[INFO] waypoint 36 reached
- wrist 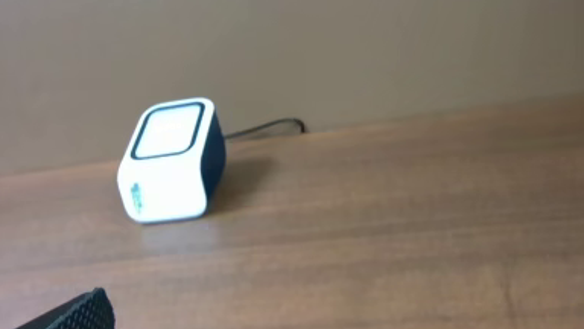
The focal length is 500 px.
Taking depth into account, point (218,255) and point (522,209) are 10.6 inches apart.
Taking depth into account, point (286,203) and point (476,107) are 10.9 inches apart.
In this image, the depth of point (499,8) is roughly 21.1 inches.
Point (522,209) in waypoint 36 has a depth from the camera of 15.8 inches.
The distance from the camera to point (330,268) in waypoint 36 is 15.8 inches.
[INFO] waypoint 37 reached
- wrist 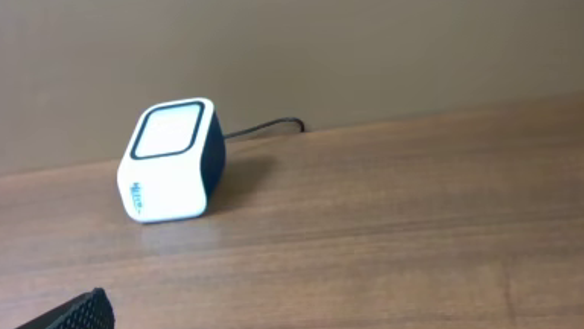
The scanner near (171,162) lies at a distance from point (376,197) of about 8.1 inches.
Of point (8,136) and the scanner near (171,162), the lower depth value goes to the scanner near (171,162).
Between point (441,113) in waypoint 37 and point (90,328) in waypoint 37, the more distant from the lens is point (441,113) in waypoint 37.
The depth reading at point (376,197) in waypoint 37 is 18.7 inches.
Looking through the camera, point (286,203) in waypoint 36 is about 20.0 inches away.
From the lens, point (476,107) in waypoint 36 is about 23.5 inches away.
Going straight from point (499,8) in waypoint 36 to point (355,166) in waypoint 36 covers 9.8 inches.
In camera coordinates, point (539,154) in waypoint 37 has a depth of 18.4 inches.
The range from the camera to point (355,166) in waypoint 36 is 21.3 inches.
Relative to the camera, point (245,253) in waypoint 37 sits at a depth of 17.6 inches.
